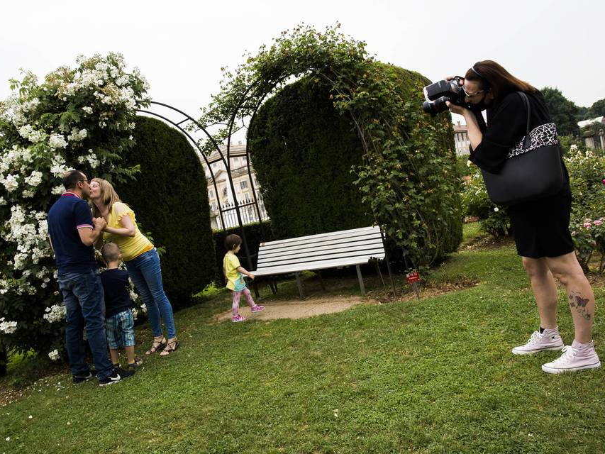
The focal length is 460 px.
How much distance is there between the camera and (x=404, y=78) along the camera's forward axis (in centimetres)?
702

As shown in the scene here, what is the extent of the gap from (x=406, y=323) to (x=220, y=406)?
75.1 inches

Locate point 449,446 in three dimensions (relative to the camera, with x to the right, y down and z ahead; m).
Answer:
(0.69, 1.04, 2.16)

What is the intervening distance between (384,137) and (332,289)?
2.37m

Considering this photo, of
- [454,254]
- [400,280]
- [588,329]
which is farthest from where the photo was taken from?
[454,254]

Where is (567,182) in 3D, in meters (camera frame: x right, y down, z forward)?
(1.49, -0.25, 2.58)

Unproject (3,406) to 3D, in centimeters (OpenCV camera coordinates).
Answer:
(-271, 163, 411)

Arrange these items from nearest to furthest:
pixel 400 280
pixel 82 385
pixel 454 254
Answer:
1. pixel 82 385
2. pixel 400 280
3. pixel 454 254

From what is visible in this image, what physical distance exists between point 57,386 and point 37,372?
2.56 ft

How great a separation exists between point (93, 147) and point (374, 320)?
3810 millimetres

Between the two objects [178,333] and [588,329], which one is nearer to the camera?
[588,329]

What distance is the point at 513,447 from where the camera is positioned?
6.74 feet

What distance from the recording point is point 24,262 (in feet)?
15.3

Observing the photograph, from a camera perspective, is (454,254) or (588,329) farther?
(454,254)

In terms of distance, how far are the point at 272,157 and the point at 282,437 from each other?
19.0ft

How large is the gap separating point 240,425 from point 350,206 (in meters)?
4.87

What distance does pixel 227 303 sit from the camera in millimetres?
7097

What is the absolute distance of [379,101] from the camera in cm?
565

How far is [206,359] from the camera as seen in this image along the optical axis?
4.27m

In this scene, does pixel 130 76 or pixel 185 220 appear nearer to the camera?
pixel 130 76

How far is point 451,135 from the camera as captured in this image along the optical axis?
7862mm

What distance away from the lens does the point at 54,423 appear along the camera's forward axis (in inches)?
135

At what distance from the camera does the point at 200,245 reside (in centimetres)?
794
